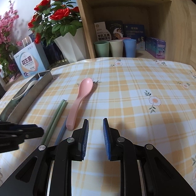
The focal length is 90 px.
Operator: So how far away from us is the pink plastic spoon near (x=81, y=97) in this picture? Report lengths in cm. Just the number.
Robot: 21.2
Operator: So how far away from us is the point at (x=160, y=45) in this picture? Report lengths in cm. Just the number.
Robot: 37.0
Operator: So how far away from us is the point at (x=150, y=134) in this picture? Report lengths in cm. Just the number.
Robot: 12.7
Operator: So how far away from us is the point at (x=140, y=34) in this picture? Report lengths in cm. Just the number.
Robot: 49.0
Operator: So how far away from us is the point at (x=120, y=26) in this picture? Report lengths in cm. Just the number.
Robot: 42.6
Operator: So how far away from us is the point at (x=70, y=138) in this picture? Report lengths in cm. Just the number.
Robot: 7.9
